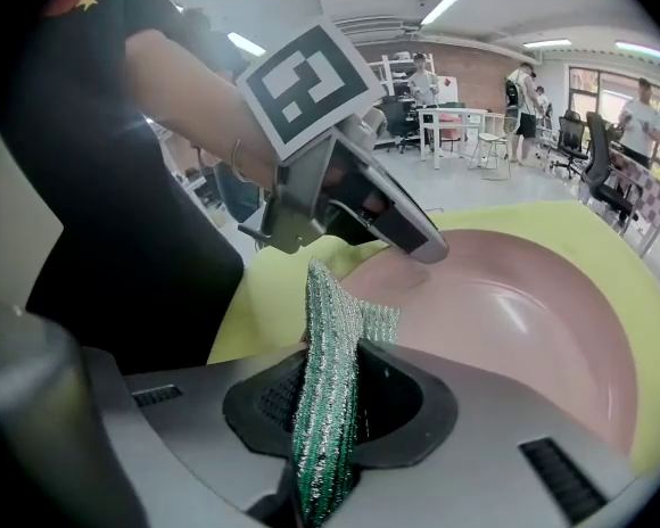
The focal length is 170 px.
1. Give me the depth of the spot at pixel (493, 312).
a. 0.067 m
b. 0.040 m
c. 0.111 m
c. 0.111 m
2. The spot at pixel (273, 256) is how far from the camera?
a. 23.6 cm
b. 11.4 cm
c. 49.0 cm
a. 23.6 cm
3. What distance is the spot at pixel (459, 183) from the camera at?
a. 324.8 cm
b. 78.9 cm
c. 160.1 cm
c. 160.1 cm
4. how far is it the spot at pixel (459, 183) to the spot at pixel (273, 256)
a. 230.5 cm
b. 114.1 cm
a. 230.5 cm
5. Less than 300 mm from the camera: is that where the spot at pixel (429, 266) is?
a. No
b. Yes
b. Yes
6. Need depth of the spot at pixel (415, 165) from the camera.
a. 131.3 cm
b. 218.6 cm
b. 218.6 cm
